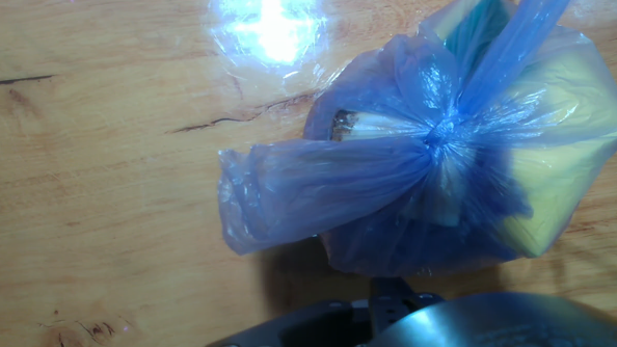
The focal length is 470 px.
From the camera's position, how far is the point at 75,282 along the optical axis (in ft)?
1.394

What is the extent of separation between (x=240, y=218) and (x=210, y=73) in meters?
0.229

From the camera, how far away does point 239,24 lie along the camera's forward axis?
393 mm

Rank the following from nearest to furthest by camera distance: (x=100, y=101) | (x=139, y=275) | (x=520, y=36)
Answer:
(x=520, y=36)
(x=100, y=101)
(x=139, y=275)

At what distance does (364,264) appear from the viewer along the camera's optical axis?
34.2cm

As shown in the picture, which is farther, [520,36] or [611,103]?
[611,103]

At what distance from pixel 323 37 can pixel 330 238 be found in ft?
0.569

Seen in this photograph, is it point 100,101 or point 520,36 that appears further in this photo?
point 100,101

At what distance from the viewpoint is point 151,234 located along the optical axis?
42.0cm

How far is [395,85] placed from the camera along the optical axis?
324 mm

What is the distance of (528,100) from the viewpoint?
29.6 cm

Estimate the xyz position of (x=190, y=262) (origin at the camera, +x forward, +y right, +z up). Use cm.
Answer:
(42.6, -10.7, -8.1)

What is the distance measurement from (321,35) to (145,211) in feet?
0.709

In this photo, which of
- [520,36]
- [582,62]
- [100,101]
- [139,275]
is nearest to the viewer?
[520,36]

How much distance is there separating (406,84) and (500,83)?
0.191 ft

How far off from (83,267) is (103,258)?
0.020 m

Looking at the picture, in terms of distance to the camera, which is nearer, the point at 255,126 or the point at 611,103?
the point at 611,103

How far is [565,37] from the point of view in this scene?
32.1cm

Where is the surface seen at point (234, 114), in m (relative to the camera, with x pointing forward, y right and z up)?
(0.405, -0.064, 0.051)

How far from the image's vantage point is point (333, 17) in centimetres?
39.6

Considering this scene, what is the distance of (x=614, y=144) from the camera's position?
0.334 m

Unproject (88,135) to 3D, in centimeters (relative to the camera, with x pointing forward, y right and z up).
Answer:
(40.3, -18.7, 3.2)

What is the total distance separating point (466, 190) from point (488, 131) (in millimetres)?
42
